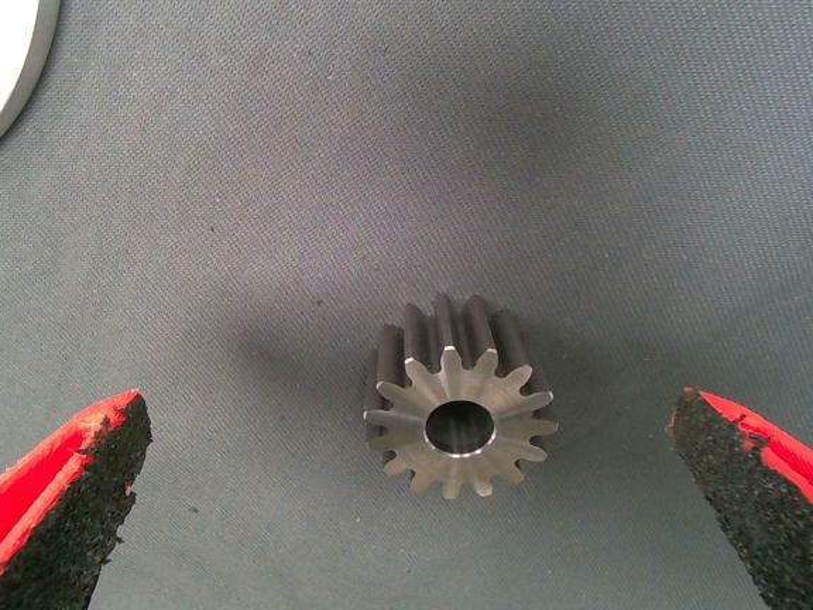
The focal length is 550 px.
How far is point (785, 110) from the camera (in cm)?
11.2
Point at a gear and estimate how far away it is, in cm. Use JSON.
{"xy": [443, 356], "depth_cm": 11.0}
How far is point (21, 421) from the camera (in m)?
0.154
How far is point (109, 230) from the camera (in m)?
0.129
